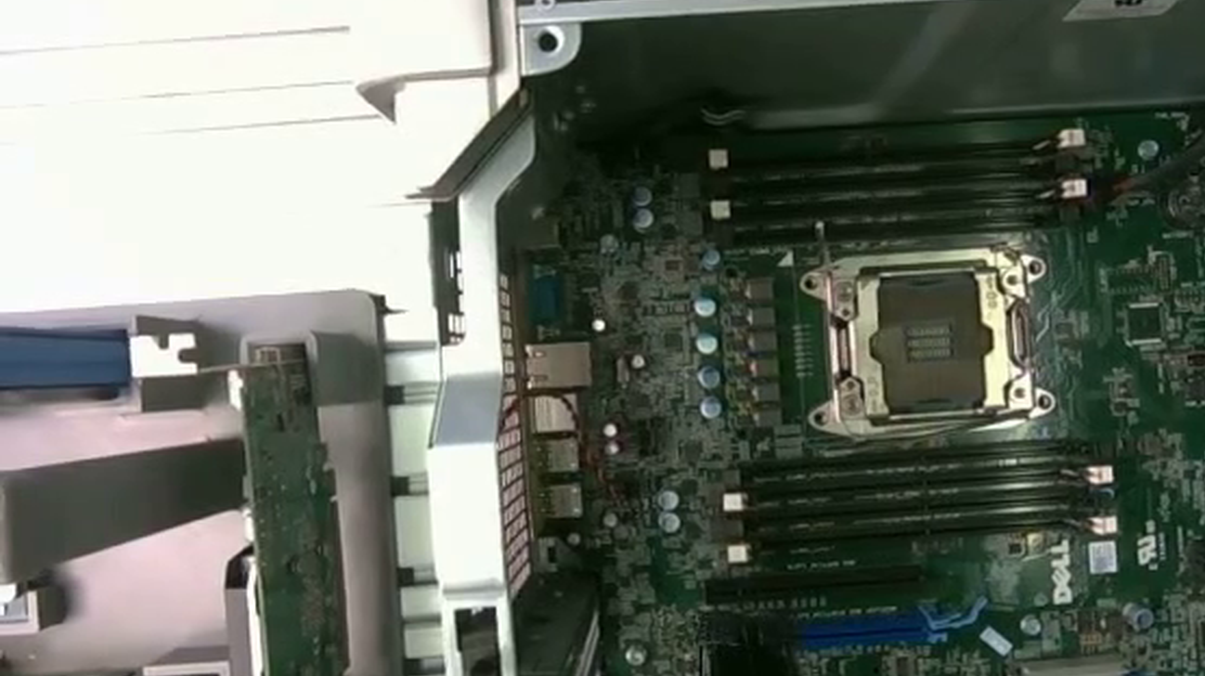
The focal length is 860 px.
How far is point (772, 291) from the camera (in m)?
0.352
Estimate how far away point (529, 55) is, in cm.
20.6
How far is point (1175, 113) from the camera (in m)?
0.358
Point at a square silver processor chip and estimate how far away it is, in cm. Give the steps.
Pixel: (926, 326)
Endpoints: (829, 351), (1028, 335)
Size in pixels = √((1028 - 829)² + (351 - 335)²) = 200 px
Actual size ≈ 8.3 cm
Distance from the camera = focal length × actual size / size in pixels = 860 × 8.3 / 200 = 35.7 cm
